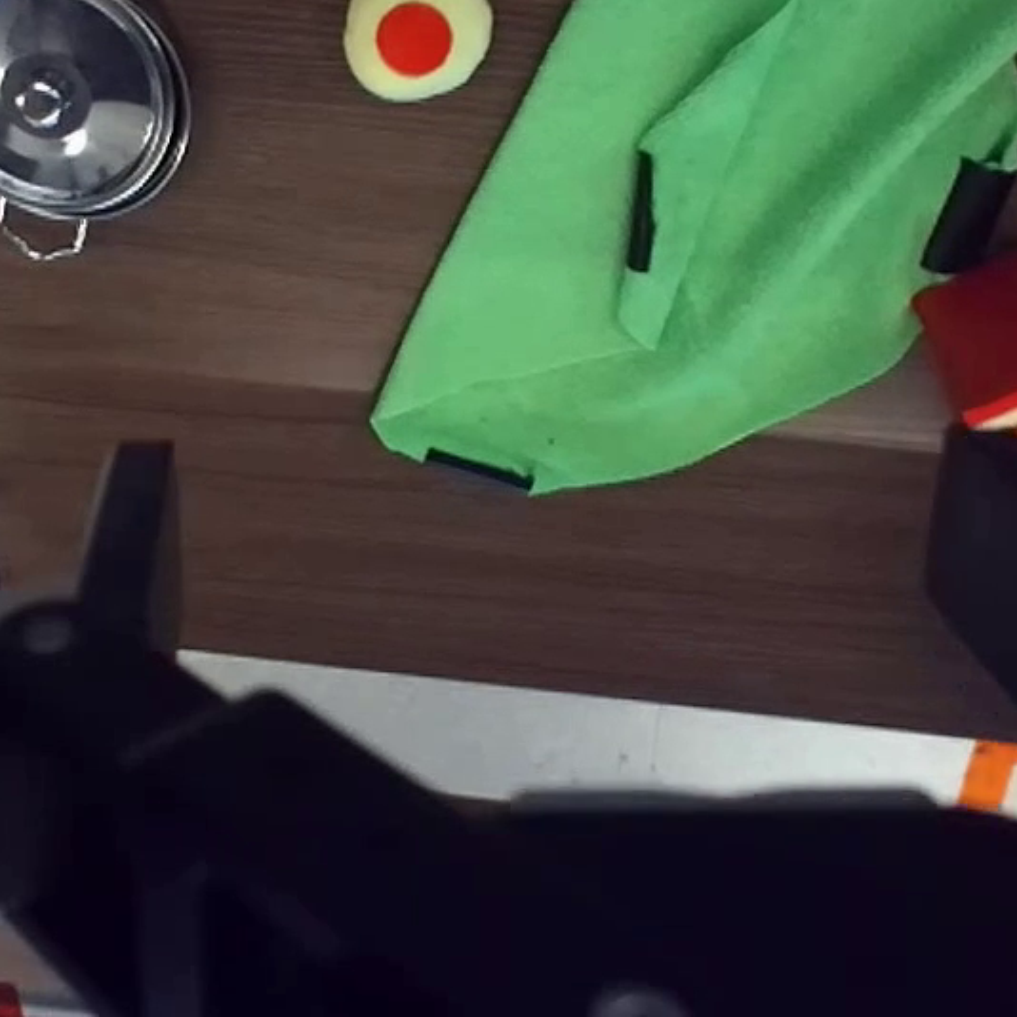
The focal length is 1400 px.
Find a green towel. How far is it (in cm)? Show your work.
Location: (797, 29)
Opposite edges: (563, 20), (936, 215)
Apparent size = √((936 − 563)² + (215 − 20)²) = 421 px
True size ≈ 16.1 cm
Depth = focal length × true size ÷ apparent size = 1400 × 16.1 ÷ 421 = 53.5 cm
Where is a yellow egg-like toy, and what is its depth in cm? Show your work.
Location: (416, 19)
Opposite edges: (347, 16), (488, 40)
Apparent size = √((488 − 347)² + (40 − 16)²) = 143 px
True size ≈ 5.3 cm
Depth = focal length × true size ÷ apparent size = 1400 × 5.3 ÷ 143 = 51.9 cm
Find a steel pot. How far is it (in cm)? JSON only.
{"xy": [52, 67], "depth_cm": 53.4}
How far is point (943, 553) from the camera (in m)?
0.160
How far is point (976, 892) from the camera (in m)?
0.087
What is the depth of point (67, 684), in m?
0.107
